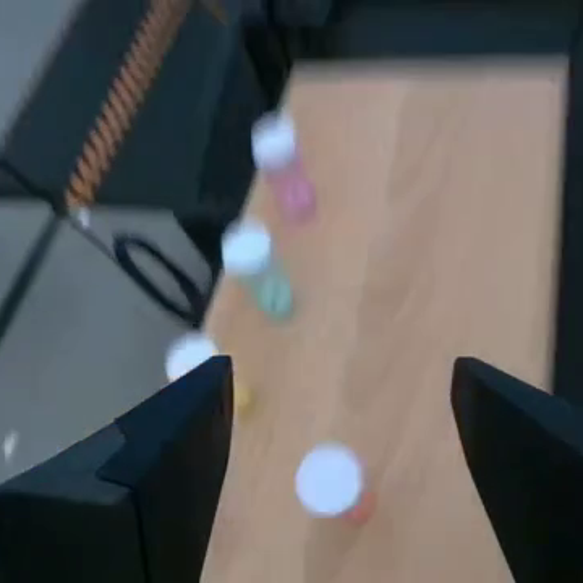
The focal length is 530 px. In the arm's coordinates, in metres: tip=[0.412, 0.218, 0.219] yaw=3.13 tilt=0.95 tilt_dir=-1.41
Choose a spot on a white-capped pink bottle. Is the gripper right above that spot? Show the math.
White-capped pink bottle: at (331, 485)
Where the gripper would land: (403, 529)
Error right in the picture ≈ -0.023 m
Error up in the picture ≈ 0.008 m
Picture right, in the arm's axes = (cos(yaw), sin(yaw)) = (cos(3.13), sin(3.13)) = (-1.000, 0.012)
Picture up, in the arm's axes = (-sin(yaw), cos(yaw)) = (-0.012, -1.000)
Move = error right × picture right + error up × picture up = -0.023 × (-1.000, 0.012) + 0.008 × (-0.012, -1.000) = (0.023, -0.008) m
New position = tip + move = (0.412, 0.218) + (0.023, -0.008) = (0.435, 0.210) m
Length of the move = √(0.023² + (-0.008)²) = 0.024 m
Lined up (within 0.02 m)? 0.024 ≥ 0.02, so no
